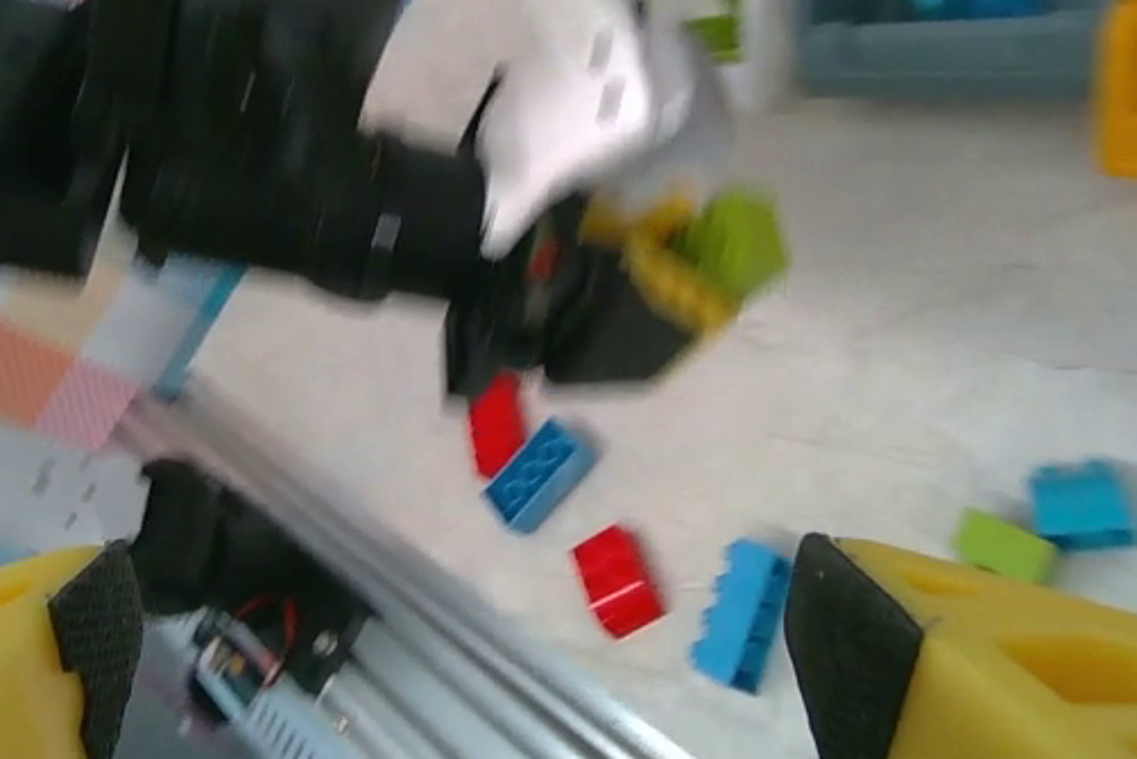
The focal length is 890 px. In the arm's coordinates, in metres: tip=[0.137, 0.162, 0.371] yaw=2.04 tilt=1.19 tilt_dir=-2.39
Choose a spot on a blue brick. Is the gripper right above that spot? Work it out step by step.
Blue brick: at (556, 458)
Going straight down, the gripper lands: below the picture
Gap right in the picture ≈ -0.177 m
Gap up in the picture ≈ 0.186 m
Picture right, in the arm's axes = (cos(yaw), sin(yaw)) = (cos(2.04), sin(2.04)) = (-0.452, 0.892)
Picture up, in the arm's axes = (-sin(yaw), cos(yaw)) = (-0.892, -0.452)
Move = gap right · picture right + gap up · picture up = -0.177 · (-0.452, 0.892) + 0.186 · (-0.892, -0.452) = (-0.086, -0.242) m
New position = tip + move = (0.137, 0.162) + (-0.086, -0.242) = (0.051, -0.080) m
Length of the move = √((-0.086)² + (-0.242)²) = 0.257 m
Lined up (within 0.02 m)? 0.257 ≥ 0.02, so no
